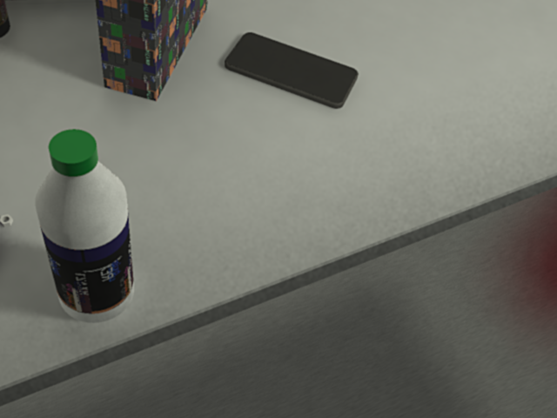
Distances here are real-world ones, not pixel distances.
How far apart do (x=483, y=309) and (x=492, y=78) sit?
83.6 cm

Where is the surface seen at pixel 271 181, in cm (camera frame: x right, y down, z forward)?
(-0.7, -2.7, 66.8)

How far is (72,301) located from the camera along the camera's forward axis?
1.729 feet

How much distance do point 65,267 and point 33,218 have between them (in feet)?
0.454

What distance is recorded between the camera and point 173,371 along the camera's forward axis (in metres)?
1.340

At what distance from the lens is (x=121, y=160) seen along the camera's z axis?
66.0 cm

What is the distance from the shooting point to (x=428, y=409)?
136.0cm

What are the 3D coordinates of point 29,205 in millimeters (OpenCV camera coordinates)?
(-228, -4, 614)

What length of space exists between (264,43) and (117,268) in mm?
380

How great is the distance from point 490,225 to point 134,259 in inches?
49.91

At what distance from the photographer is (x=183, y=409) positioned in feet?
4.247

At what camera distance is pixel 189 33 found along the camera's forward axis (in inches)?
30.47

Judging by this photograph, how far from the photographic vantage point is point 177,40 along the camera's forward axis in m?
0.735

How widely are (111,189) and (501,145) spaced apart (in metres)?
0.454

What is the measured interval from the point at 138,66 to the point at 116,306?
0.263 m

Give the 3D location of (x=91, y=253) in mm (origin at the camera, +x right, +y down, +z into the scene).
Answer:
(-132, 32, 474)

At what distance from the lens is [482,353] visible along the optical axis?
4.779 ft

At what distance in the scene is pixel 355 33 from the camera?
0.831 metres
